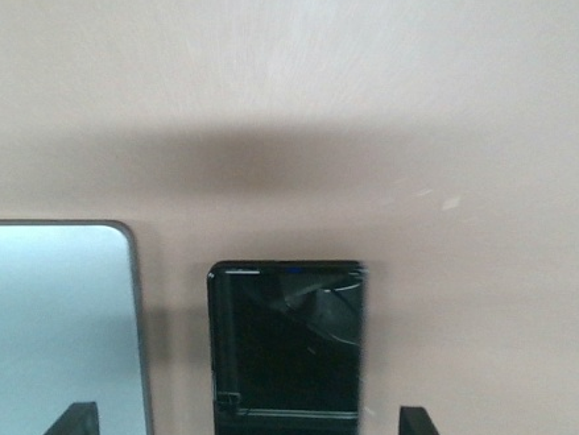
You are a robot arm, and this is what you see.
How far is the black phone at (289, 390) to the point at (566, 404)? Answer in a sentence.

The black phone at (289, 390) and the point at (566, 404) are 13.8 cm apart.

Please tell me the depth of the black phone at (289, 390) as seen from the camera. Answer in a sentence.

The image puts the black phone at (289, 390) at a depth of 23.7 cm.

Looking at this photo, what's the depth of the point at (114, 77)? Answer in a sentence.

The depth of the point at (114, 77) is 21.4 cm.

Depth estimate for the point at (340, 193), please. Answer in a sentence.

Measured from the camera, the point at (340, 193) is 22.5 cm away.

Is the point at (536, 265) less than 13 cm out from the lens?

no

